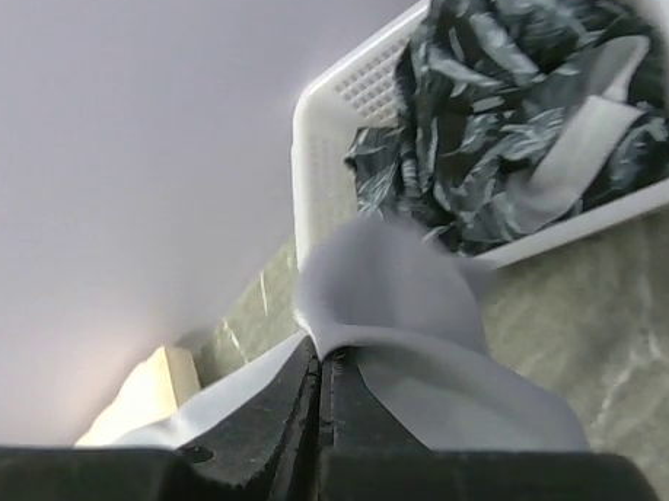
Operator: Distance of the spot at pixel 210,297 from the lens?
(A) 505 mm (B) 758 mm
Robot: B
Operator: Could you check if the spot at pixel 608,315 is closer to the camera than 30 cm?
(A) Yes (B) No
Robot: B
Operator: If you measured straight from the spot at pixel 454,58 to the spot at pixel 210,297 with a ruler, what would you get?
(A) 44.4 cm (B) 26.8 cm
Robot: A
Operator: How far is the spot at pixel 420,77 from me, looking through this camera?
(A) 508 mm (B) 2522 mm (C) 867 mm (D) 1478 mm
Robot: A
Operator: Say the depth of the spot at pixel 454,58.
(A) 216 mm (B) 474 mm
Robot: B
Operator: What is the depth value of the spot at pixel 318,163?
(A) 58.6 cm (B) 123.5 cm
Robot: A
